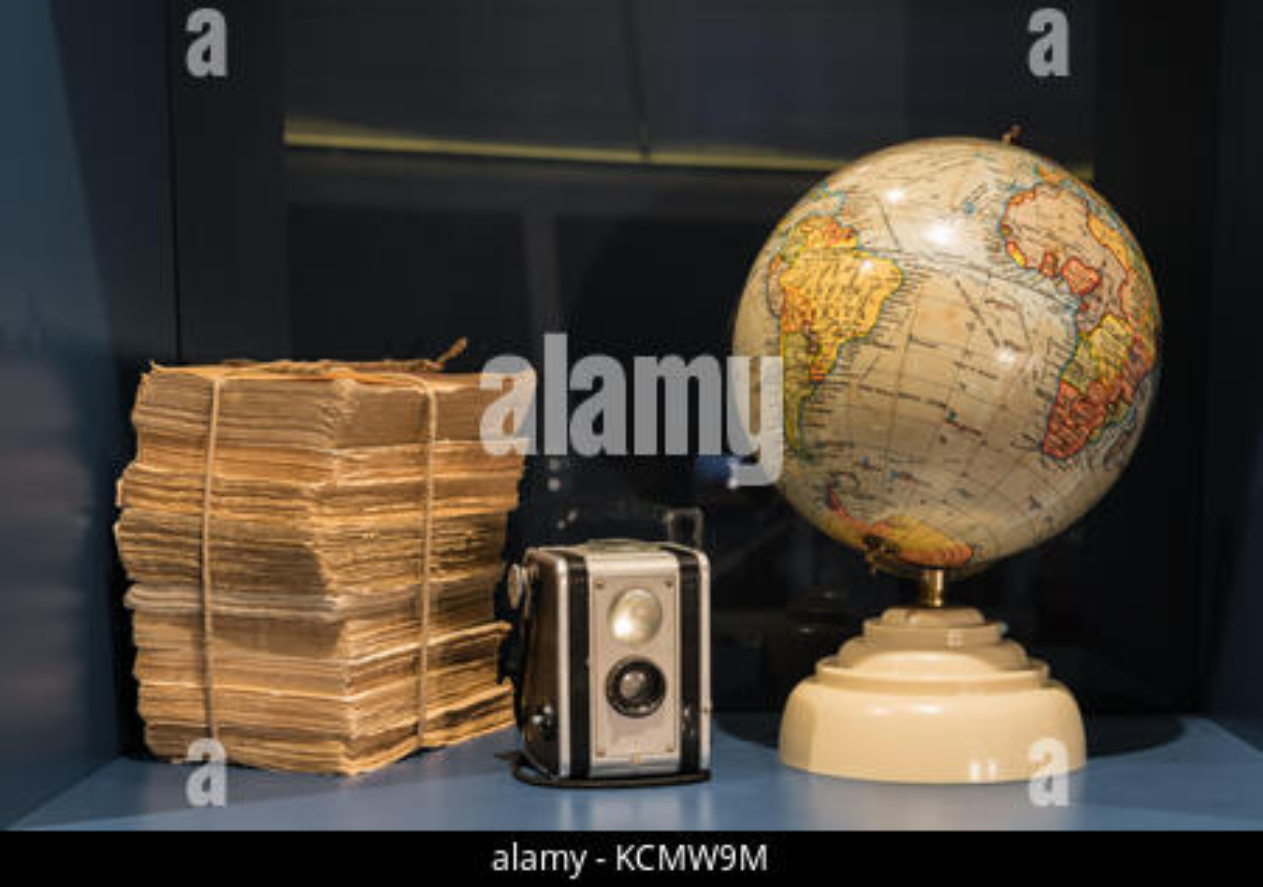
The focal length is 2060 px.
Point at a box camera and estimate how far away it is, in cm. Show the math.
Position in the image: (616, 661)
Opposite edges: (613, 543), (618, 778)
Apparent size = √((618 - 613)² + (778 - 543)²) = 235 px
Real size ≈ 11.4 cm
Distance from the camera = focal length · real size / apparent size = 2060 · 11.4 / 235 = 99.9 cm
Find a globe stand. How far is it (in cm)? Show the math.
Position in the image: (933, 703)
Opposite edges: (790, 700), (1076, 705)
Apparent size = √((1076 - 790)² + (705 - 700)²) = 286 px
Real size ≈ 14.1 cm
Distance from the camera = focal length · real size / apparent size = 2060 · 14.1 / 286 = 101.6 cm
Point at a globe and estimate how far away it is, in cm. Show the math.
Position in the image: (952, 352)
Opposite edges: (947, 571), (964, 138)
Apparent size = √((964 - 947)² + (571 - 138)²) = 433 px
Real size ≈ 20.6 cm
Distance from the camera = focal length · real size / apparent size = 2060 · 20.6 / 433 = 98.0 cm
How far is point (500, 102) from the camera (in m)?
1.19
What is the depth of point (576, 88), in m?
1.19
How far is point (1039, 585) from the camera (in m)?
1.19
